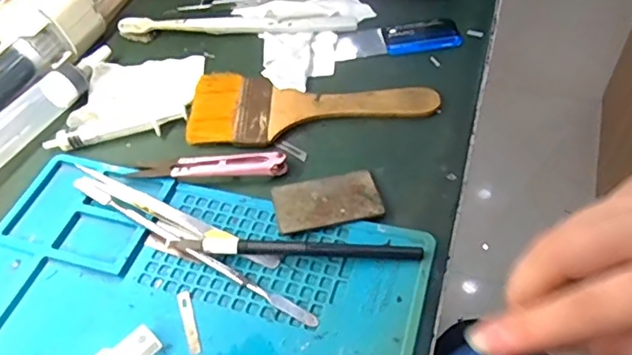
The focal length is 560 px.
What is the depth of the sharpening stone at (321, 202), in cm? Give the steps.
Opposite edges: (275, 212), (379, 192)
Actual size across the line of sight ~ 6.1 cm
Size in pixels = sqrt((379 - 275)**2 + (212 - 192)**2) = 106 px
Depth = focal length * actual size / size in pixels = 560 * 6.1 / 106 = 32.2 cm
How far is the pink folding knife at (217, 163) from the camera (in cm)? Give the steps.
Opposite edges: (139, 166), (287, 164)
Actual size across the line of sight ~ 9.1 cm
Size in pixels = sqrt((287 - 139)**2 + (166 - 164)**2) = 148 px
Depth = focal length * actual size / size in pixels = 560 * 9.1 / 148 = 34.4 cm
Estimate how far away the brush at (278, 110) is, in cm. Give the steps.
Opposite edges: (191, 103), (439, 109)
Actual size across the line of sight ~ 16.4 cm
Size in pixels = sqrt((439 - 191)**2 + (109 - 103)**2) = 248 px
Depth = focal length * actual size / size in pixels = 560 * 16.4 / 248 = 37.0 cm
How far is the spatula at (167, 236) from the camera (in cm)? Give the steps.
Opposite edges: (78, 178), (314, 327)
Actual size across the line of sight ~ 15.4 cm
Size in pixels = sqrt((314 - 78)**2 + (327 - 178)**2) = 279 px
Depth = focal length * actual size / size in pixels = 560 * 15.4 / 279 = 30.9 cm
